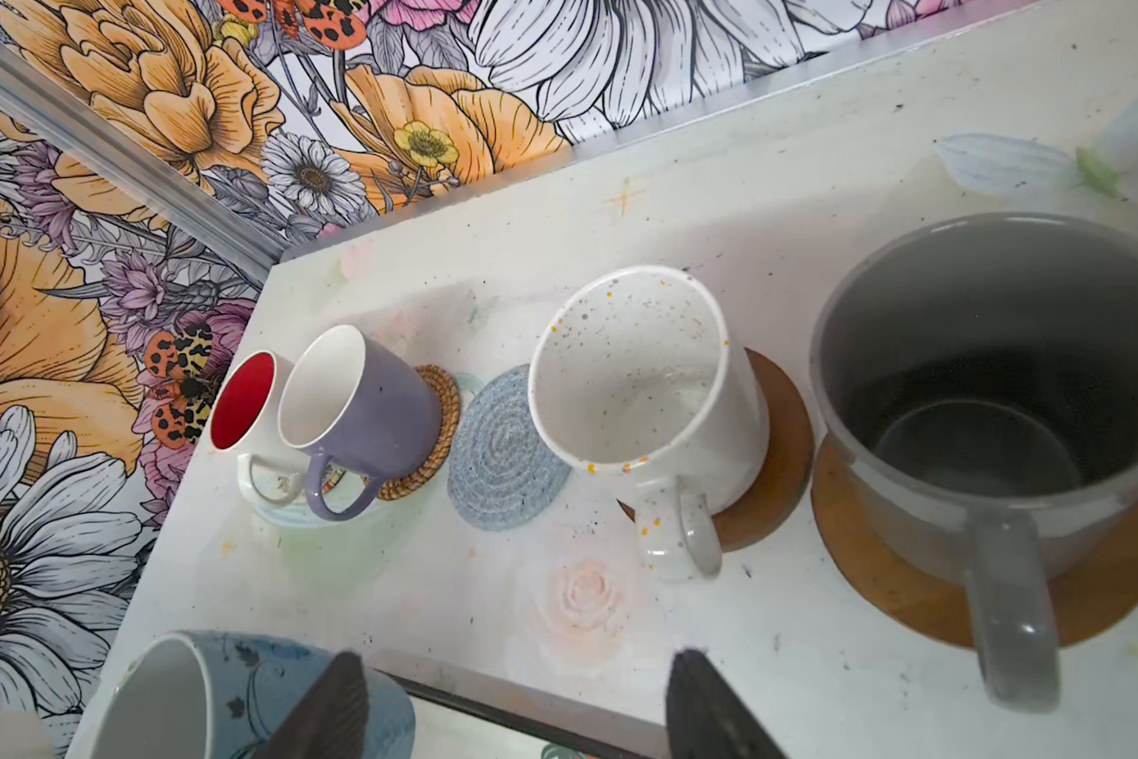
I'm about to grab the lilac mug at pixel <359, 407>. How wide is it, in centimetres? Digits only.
8.9

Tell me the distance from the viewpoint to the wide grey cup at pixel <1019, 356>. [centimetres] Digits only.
19.6

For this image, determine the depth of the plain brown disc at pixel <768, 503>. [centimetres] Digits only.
26.6

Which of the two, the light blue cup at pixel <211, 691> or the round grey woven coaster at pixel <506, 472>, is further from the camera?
round grey woven coaster

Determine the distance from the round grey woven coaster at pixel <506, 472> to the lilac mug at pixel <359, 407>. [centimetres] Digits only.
10.4

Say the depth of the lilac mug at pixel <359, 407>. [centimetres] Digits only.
35.7

